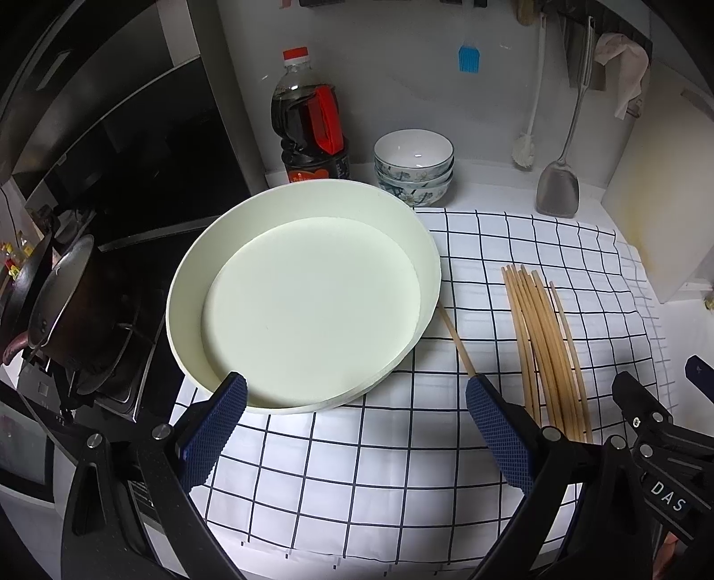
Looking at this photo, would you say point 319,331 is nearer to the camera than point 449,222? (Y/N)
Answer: Y
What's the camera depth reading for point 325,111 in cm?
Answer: Point 325,111 sits about 28.0 centimeters away.
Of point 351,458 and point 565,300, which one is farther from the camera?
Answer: Farther: point 565,300
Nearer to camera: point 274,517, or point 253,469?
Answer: The nearer one is point 274,517.
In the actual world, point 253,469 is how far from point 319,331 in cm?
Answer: Straight line: 15.9 centimeters.
